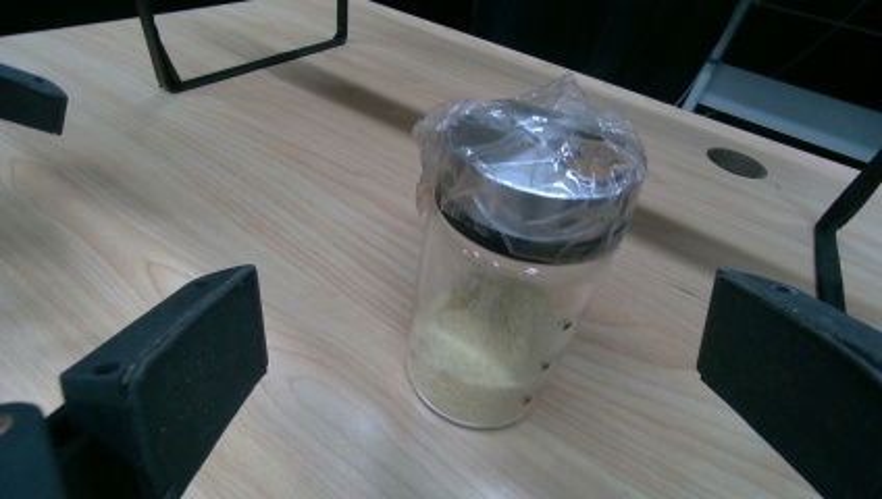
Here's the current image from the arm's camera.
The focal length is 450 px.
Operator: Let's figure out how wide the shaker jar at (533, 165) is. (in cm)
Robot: 5.5 cm
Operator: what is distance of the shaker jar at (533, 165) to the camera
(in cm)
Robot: 11.1 cm
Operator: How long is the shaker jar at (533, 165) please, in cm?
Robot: 11.5 cm
